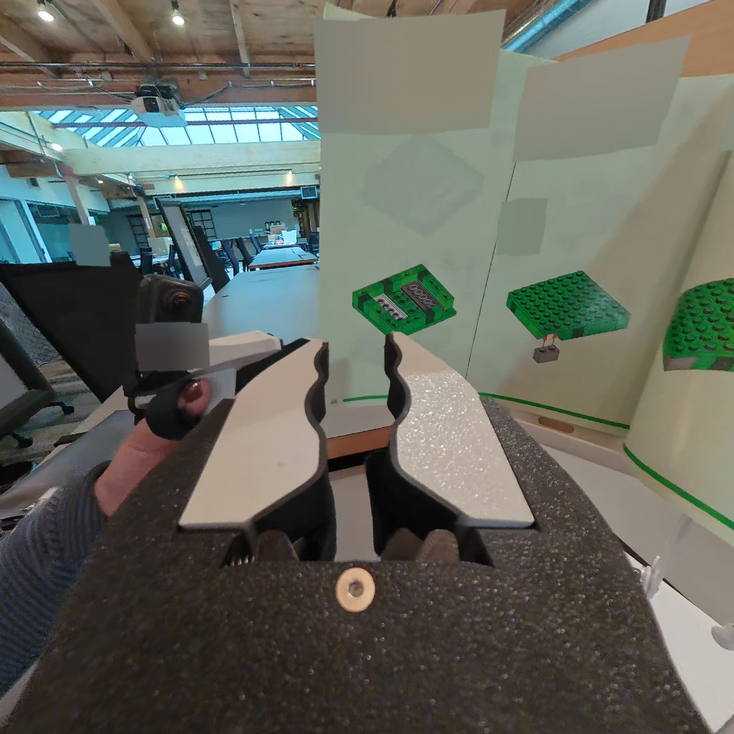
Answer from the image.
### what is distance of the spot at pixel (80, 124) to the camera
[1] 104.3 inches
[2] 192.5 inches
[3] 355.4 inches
[2]

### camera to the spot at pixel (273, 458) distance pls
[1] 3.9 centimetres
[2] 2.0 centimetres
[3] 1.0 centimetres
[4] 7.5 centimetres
[4]

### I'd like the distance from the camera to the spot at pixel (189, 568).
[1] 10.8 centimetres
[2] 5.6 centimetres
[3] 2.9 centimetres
[2]

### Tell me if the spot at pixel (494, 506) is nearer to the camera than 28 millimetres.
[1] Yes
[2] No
[2]

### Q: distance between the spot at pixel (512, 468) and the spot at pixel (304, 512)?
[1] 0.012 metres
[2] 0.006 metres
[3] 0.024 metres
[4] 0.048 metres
[4]

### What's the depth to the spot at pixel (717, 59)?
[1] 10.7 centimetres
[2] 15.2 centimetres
[2]

